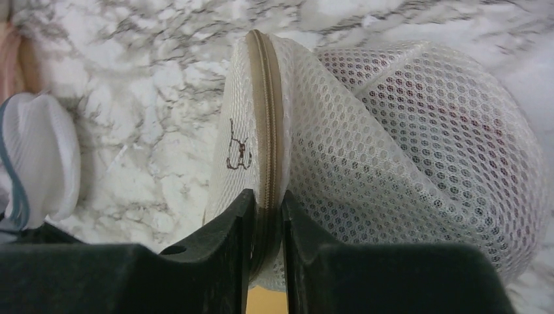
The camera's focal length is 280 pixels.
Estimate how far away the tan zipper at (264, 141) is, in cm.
13.2
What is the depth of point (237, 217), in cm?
10.1
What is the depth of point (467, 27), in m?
0.17
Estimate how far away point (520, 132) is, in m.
0.14
